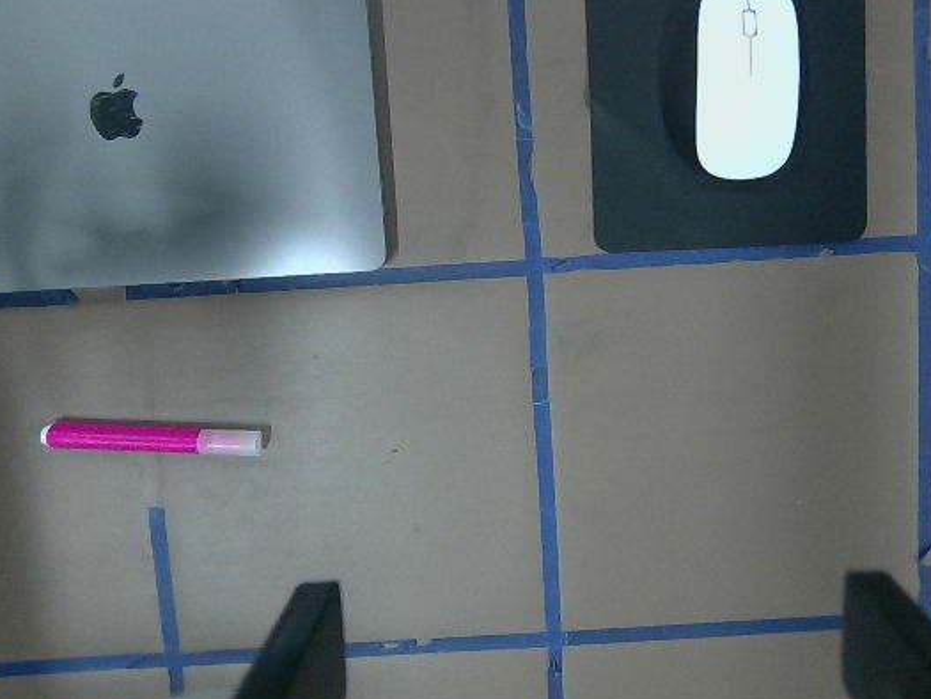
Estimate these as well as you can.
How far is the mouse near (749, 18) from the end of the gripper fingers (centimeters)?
39.1 cm
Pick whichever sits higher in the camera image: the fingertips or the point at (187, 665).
the fingertips
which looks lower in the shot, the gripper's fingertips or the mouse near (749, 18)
the gripper's fingertips
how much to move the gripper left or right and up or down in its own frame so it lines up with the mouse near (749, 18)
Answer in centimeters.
11.3 cm right, then 18.1 cm up
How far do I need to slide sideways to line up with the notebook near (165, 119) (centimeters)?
22.7 cm left
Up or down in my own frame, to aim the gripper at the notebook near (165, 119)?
up
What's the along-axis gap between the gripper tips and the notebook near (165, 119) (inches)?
13.5 in
